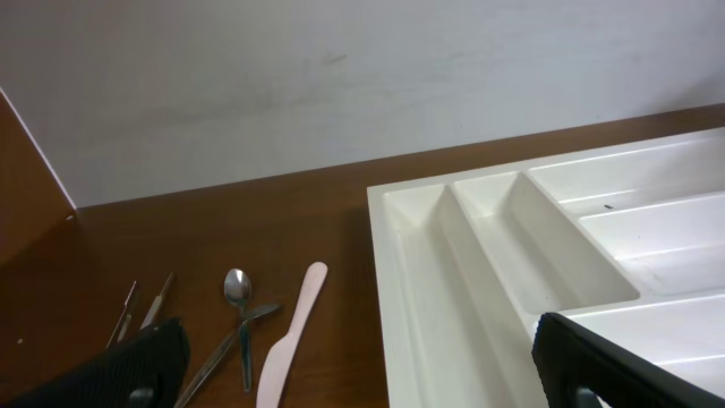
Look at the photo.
Pixel (465, 235) is at a depth of 36.3 cm.
The estimated depth of pixel (619, 99) from the camera is 58.3 cm.
In this image, the depth of pixel (147, 295) is roughly 40.4 cm.
Going straight from pixel (245, 92) to pixel (670, 56) covers 65.2 cm.
From where the picture was taken, pixel (499, 49) is about 55.0 cm away.
Pixel (245, 92) is at a depth of 56.8 cm.
